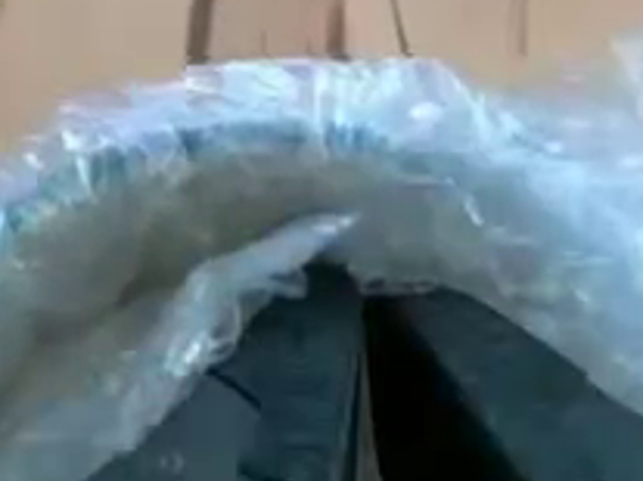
- Let me check the distance from the surface at (510,432) to the surface at (396,234). In cm, please. Return JSON.
- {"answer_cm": 3.3}
- What's the depth of the surface at (402,265) in this frame in cm? Return JSON.
- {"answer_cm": 10.0}
- How far does the camera sit from the surface at (305,51) in cm? Return JSON.
- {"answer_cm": 21.3}
- Is distance camera to the surface at (510,432) smaller than 5 cm? Return JSON.
- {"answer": false}
- At what distance from the camera does the surface at (402,290) appear in cm? Return JSON.
- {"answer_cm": 9.4}
